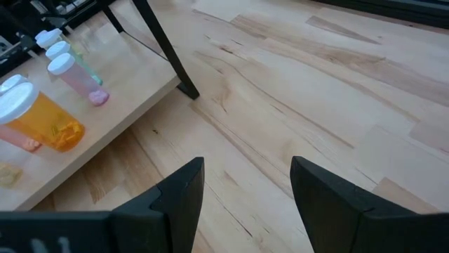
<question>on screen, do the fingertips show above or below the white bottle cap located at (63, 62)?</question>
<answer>below</answer>
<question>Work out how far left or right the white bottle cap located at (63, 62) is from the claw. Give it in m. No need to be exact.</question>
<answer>0.18 metres to the left</answer>
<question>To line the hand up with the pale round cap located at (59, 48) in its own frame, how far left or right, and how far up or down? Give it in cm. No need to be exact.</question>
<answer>20 centimetres to the left, then 5 centimetres up</answer>
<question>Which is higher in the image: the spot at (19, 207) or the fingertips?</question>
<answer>the fingertips</answer>
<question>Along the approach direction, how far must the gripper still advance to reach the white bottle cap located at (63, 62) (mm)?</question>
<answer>148 millimetres</answer>
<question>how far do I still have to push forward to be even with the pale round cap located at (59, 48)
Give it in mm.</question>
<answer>178 millimetres</answer>
